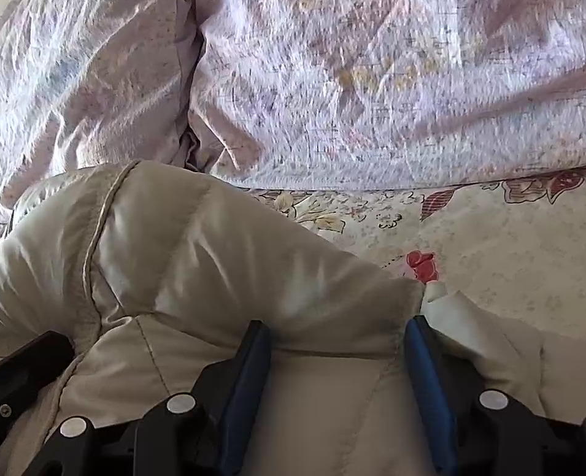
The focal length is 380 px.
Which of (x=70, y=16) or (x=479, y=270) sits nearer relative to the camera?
(x=479, y=270)

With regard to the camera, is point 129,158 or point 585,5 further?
point 129,158

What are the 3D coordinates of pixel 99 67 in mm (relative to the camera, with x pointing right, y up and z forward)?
(-180, 151, 285)

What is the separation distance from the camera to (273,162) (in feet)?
0.939

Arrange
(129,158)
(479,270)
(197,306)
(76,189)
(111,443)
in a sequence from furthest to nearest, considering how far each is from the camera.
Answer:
1. (129,158)
2. (479,270)
3. (76,189)
4. (197,306)
5. (111,443)

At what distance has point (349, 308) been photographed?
119 mm

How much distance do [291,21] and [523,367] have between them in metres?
0.245

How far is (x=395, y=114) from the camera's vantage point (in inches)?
9.08

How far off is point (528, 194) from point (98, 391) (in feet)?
0.795

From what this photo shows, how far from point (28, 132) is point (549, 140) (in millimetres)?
519

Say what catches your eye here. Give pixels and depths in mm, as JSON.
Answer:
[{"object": "bed", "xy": [554, 267], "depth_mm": 159}]

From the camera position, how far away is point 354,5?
0.211m

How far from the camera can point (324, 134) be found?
25.8cm

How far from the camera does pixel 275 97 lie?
0.267 m

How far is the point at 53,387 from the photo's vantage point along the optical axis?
0.347ft

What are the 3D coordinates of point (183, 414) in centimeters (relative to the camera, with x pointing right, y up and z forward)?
(-2.5, -3.8, 7.3)

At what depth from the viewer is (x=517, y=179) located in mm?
212

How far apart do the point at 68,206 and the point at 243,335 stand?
0.089 m
